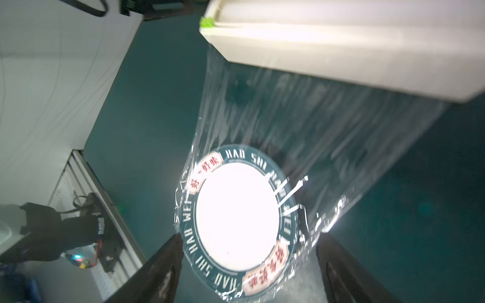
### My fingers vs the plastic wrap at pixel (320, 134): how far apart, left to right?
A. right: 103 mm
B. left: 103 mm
A

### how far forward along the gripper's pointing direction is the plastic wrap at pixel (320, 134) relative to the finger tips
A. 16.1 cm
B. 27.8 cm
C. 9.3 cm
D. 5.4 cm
A

